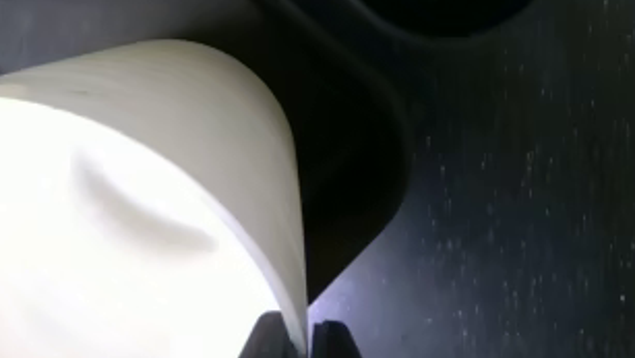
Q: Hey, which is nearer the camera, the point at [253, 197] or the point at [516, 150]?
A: the point at [253, 197]
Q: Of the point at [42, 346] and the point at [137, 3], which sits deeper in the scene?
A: the point at [137, 3]
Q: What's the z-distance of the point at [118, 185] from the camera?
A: approximately 15.4 cm
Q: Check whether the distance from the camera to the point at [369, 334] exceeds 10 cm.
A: yep
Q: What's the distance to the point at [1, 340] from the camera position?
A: approximately 12.8 cm
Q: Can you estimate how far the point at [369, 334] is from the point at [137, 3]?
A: approximately 11.0 cm
